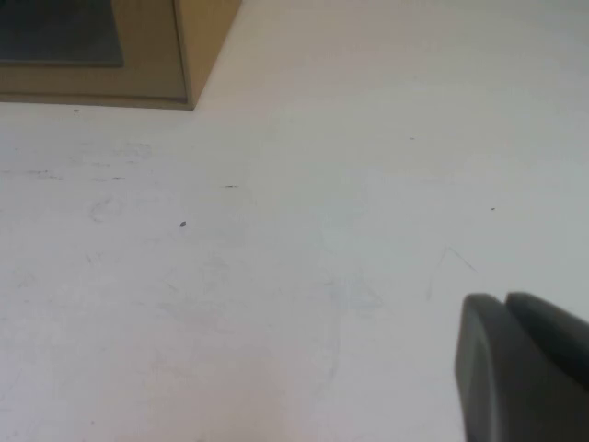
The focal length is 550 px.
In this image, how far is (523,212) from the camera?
1.145 ft

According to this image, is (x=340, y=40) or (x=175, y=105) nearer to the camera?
(x=175, y=105)

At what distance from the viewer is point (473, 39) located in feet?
1.811

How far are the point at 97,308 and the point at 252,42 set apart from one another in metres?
0.353

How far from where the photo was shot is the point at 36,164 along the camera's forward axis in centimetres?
40.1

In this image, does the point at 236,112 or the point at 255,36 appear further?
the point at 255,36

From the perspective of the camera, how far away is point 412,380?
0.259 m

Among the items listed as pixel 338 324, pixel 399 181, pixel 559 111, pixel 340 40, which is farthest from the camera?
pixel 340 40

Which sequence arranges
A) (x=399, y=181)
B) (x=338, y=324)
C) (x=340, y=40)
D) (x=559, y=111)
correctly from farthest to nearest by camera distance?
1. (x=340, y=40)
2. (x=559, y=111)
3. (x=399, y=181)
4. (x=338, y=324)

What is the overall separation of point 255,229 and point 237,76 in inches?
8.31

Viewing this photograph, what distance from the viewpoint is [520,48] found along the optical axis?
20.97 inches

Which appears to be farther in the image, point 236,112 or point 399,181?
point 236,112

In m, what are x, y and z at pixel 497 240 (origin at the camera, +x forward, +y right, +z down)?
(0.329, 0.124, 0.008)

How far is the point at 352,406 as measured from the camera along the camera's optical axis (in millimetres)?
249

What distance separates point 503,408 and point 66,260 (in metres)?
0.297

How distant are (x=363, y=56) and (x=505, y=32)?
154 millimetres

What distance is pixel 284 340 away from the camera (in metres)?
0.277

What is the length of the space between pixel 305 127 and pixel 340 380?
229 mm

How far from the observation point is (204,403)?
252 millimetres

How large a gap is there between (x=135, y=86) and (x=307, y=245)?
0.215 m

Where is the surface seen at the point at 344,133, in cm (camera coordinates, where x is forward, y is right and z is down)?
(42.4, 4.4, -7.1)

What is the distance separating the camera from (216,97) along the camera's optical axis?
472mm

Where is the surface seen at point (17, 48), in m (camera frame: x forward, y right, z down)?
(0.433, -0.209, -0.139)
